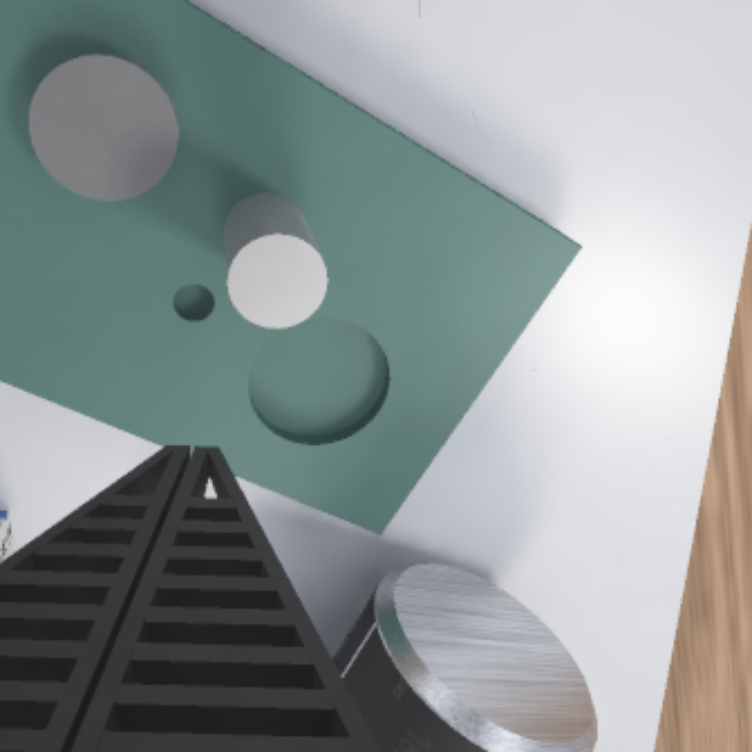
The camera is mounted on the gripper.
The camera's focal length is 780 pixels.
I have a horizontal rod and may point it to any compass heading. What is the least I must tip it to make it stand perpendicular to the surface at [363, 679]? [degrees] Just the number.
11
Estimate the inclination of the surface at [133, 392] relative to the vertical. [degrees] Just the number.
90
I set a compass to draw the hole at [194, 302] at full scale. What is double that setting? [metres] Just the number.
0.01
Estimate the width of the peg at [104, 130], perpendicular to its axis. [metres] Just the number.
0.03
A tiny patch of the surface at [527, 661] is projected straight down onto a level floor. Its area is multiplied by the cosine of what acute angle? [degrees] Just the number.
90
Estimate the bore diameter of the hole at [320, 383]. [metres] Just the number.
0.04
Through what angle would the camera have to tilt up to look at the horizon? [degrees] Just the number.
61
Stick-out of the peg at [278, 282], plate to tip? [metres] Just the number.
0.04
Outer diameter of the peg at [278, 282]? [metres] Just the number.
0.02
